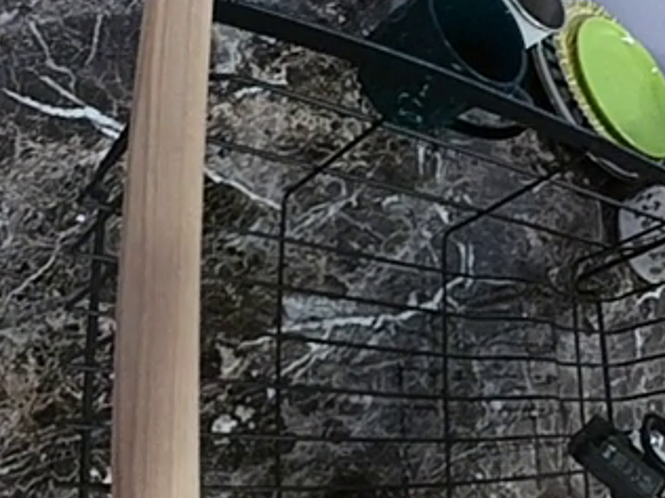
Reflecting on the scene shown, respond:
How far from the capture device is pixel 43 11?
0.36 metres

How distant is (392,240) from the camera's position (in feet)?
1.52

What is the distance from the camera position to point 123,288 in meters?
0.15

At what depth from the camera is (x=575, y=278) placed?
0.57 meters

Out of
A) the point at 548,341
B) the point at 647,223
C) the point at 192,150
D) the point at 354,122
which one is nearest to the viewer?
the point at 192,150

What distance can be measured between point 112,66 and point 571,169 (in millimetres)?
407

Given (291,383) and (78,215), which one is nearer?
(78,215)

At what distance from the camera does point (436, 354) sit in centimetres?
45.6

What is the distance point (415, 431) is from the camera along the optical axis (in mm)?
430

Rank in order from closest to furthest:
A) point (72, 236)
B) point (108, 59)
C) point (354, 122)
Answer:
point (72, 236)
point (108, 59)
point (354, 122)

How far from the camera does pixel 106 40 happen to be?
38.3 cm

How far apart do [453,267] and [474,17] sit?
174mm

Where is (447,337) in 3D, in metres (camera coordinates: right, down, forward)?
(0.075, 0.058, 0.466)

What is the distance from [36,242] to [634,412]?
48.5 centimetres

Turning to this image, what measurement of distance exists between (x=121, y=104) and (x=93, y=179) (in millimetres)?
50

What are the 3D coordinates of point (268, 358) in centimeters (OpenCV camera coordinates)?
(-3.5, 5.9, 38.8)

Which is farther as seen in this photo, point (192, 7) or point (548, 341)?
point (548, 341)

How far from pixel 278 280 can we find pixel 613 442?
0.20m

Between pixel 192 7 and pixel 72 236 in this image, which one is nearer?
pixel 192 7

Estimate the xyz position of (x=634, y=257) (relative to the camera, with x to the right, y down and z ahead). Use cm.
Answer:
(27.3, 1.1, 61.7)

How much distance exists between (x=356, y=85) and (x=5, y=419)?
12.36 inches

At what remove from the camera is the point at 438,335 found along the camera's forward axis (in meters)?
0.46

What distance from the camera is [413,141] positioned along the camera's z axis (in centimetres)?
50.2
